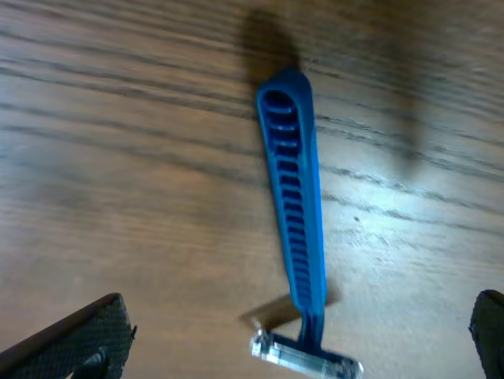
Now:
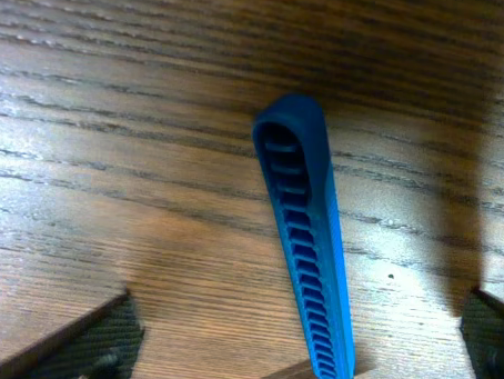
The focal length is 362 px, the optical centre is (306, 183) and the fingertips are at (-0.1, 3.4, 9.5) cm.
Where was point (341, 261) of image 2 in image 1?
[319, 206]
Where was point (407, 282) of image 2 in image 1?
[369, 224]
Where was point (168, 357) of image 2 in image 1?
[163, 298]
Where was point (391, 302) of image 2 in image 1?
[356, 241]
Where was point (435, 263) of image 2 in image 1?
[391, 208]
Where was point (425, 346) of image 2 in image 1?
[382, 279]
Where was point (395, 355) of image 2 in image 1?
[358, 287]
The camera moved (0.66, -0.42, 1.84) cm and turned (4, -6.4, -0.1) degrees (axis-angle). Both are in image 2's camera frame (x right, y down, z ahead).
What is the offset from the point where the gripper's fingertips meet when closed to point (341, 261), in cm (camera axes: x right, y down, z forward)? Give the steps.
In image 1: (319, 206)
Lens distortion: small
Without the rotation = (319, 206) rotated by (-4, 6.4, 0.1) degrees = (360, 232)
Shift in y = 232 - 261 = -29 px
Pixels from centre = 232 - 183 = 49 px
Depth = (focal length * move down - pixels from centre * move ahead) / shift = (362 * (-0.42) - 49 * 1.84) / (-29) = (-152.04 - 90.16) / (-29) = -242.2 / (-29) = 8.4 cm
Right of the camera = (x - centre x) * depth / focal length = (341 - 306) * 8.4 / 362 = 0.8 cm
Down from the camera = (y - centre y) * depth / focal length = (261 - 183) * 8.4 / 362 = 1.8 cm
From the fingertips = (right, down, depth) - fingertips = (0.8, 1.8, 8.4) - (-0.1, 3.4, 9.5) = (0.9, -1.6, -1.1) cm
If I closed now, would that point be between the fingertips? no
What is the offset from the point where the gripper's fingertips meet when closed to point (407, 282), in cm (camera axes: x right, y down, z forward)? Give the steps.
In image 1: (369, 224)
Lens distortion: small
Without the rotation = (369, 224) rotated by (-4, 6.4, 0.1) degrees = (412, 251)
Shift in y = 251 - 282 = -31 px
Pixels from centre = 251 - 183 = 68 px
Depth = (focal length * move down - pixels from centre * move ahead) / shift = (362 * (-0.42) - 68 * 1.84) / (-31) = (-152.04 - 125.12) / (-31) = -277.16 / (-31) = 8.9 cm
Right of the camera = (x - centre x) * depth / focal length = (407 - 306) * 8.9 / 362 = 2.5 cm
Down from the camera = (y - centre y) * depth / focal length = (282 - 183) * 8.9 / 362 = 2.4 cm
From the fingertips = (right, down, depth) - fingertips = (2.5, 2.4, 8.9) - (-0.1, 3.4, 9.5) = (2.6, -1.0, -0.6) cm
If I closed now, would that point be between the fingertips? maybe
